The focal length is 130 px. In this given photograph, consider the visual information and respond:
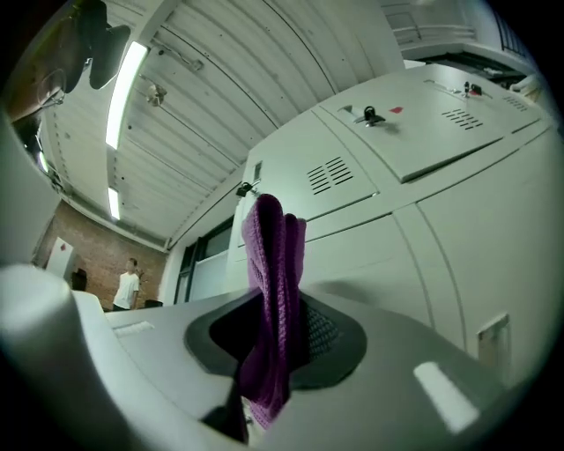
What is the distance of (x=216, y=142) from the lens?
1398 millimetres

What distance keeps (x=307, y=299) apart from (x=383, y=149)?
22.4 cm

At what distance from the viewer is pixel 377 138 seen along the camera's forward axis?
16.7 cm

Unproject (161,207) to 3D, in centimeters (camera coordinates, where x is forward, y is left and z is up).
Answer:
(227.7, 251.3, 34.6)

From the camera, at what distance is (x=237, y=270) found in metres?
0.23

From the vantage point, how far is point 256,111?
45.42 inches

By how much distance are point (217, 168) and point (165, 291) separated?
3.18 m

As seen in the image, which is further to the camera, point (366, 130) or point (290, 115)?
point (290, 115)

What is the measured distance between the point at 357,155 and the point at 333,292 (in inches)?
8.02

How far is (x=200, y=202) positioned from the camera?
226.6 centimetres

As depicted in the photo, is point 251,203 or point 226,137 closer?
point 251,203

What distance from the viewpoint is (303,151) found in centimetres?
27.5

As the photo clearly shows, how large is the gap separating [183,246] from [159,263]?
126.8 cm

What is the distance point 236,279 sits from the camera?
22.6 centimetres

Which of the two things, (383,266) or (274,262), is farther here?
(383,266)

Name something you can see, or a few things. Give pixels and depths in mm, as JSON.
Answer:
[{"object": "cloth", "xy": [272, 282], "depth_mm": 81}]

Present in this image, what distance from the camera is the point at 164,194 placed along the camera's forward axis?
199.2cm

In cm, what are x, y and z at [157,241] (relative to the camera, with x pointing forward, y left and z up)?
(328.2, 383.7, -56.9)
